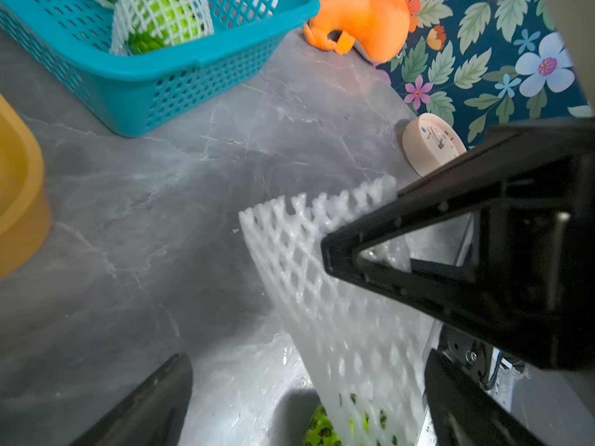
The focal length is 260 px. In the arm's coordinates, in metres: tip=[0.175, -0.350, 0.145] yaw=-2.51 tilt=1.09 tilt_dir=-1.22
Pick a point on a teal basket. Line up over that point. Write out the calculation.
Teal basket: pixel (138, 92)
Going straight down, the gripper lands at: (233, 379)
Error right in the image ~ -0.107 m
Error up in the image ~ 0.157 m
Image right, in the arm's axes = (cos(yaw), sin(yaw)) = (cos(-2.51), sin(-2.51)) = (-0.807, -0.590)
Image up, in the arm's axes = (-sin(yaw), cos(yaw)) = (0.590, -0.807)
Move = error right * image right + error up * image up = -0.107 * (-0.807, -0.590) + 0.157 * (0.590, -0.807) = (0.179, -0.064) m
Target = tip + move = (0.175, -0.350) + (0.179, -0.064) = (0.354, -0.414) m
Length of the move = sqrt(0.179**2 + (-0.064)**2) = 0.190 m
Already lined up (within 0.02 m)? 0.190 >= 0.02, so no
